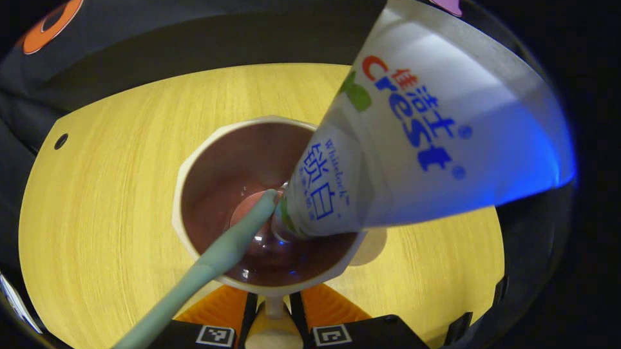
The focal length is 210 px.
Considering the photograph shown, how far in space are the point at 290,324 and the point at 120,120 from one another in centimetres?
37.7

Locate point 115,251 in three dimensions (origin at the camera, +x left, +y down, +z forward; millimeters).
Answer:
(241, 106, 153)

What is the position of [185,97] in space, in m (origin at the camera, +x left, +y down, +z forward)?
(0.180, -0.139, 0.250)

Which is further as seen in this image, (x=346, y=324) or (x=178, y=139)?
(x=178, y=139)

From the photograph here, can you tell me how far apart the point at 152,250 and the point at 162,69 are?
0.362 m

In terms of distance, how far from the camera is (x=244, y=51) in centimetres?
30.1

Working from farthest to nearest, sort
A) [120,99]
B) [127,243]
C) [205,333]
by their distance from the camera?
[120,99] → [127,243] → [205,333]

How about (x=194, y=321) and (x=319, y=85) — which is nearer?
(x=194, y=321)

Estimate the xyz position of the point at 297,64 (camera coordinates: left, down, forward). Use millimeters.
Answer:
(13, -222, 317)

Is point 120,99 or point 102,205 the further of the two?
point 120,99

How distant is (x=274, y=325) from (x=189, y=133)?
0.259m

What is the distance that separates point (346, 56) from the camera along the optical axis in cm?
34.4

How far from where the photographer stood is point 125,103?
22.6cm

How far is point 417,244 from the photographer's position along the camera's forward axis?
0.790ft

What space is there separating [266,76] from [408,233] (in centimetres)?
33.3

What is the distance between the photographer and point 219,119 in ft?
0.811

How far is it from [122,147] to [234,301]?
286mm

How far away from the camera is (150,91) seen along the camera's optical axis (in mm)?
244

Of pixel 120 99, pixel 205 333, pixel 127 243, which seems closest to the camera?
pixel 205 333

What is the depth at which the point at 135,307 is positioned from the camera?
0.132 meters

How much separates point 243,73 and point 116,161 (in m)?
0.251

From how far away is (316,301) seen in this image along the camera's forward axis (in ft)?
0.304

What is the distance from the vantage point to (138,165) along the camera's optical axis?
0.659ft
